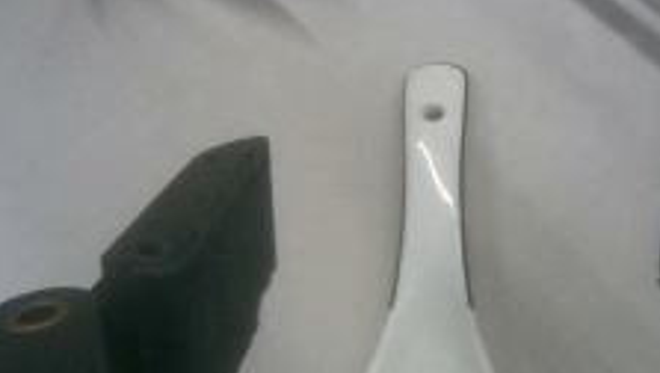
In this picture, how far from the camera is the white ceramic spoon at pixel x=430, y=270 in millimeters?
149mm from the camera.
Which one is more distant from the lens: the surface at x=608, y=57 or the surface at x=1, y=45?
It's the surface at x=1, y=45.
How much distance separates the camera from the surface at x=436, y=116 in millimeters?
About 170mm from the camera.
